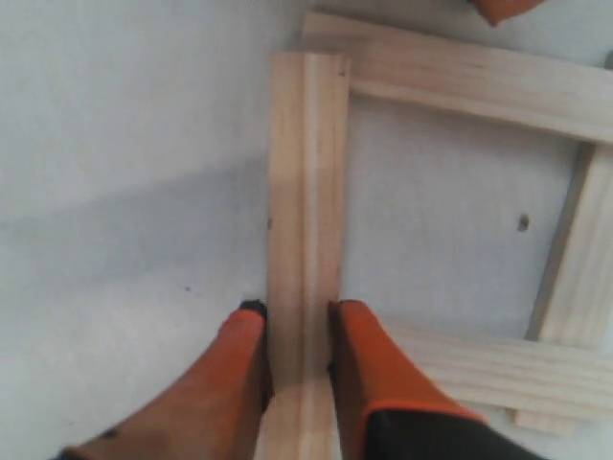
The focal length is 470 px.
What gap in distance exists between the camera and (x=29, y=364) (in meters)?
0.136

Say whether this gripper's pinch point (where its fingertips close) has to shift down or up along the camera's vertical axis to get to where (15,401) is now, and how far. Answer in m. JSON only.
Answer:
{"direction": "down", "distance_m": 0.023}

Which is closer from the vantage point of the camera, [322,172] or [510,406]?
[322,172]

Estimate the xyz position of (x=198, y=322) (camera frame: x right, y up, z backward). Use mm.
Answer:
(-31, -32, -136)

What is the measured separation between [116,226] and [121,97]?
3.5 cm

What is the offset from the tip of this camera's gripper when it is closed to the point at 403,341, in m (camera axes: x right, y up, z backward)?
(0.029, -0.006, -0.015)

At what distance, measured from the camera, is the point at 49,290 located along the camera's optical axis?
13.3cm

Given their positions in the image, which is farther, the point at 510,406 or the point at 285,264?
the point at 510,406

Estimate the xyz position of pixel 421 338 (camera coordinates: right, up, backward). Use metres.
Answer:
(0.033, -0.037, -0.136)

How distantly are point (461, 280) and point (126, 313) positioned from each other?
97 mm

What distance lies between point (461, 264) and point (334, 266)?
4.2cm

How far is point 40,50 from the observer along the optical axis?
124 mm

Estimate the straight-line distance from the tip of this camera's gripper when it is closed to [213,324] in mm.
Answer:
31

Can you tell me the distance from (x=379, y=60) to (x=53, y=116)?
0.286 feet

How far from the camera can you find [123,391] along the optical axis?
0.454 ft

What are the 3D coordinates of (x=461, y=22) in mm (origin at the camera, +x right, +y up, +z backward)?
(42, 51, -128)

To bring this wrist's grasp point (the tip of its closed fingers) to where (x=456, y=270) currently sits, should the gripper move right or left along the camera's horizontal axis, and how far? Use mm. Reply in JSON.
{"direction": "right", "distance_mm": 44}

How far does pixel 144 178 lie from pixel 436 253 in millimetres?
85

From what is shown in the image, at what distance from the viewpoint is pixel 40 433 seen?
13.9 cm

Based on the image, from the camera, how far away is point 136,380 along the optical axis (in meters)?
0.138

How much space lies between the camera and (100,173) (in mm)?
129

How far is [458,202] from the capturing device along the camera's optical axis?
0.134 meters

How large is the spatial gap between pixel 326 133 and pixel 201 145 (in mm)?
36

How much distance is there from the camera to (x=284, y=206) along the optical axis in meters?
0.117
